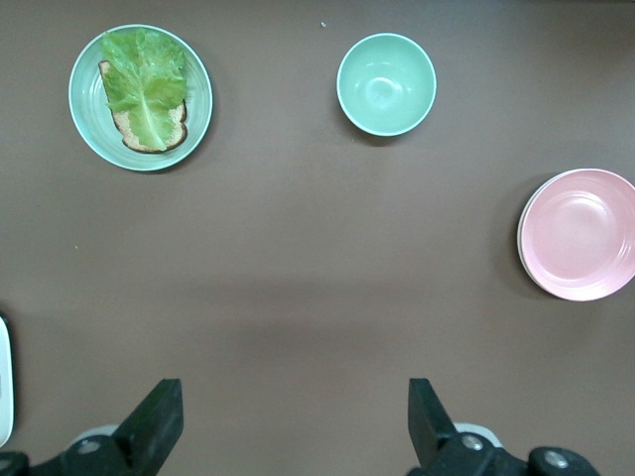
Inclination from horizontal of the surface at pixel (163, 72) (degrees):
14
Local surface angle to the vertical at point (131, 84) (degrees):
82
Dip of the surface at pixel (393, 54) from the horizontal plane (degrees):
32
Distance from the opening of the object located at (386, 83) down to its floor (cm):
3
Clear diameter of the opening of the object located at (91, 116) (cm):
19
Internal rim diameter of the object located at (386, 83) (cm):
13
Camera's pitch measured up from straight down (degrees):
5
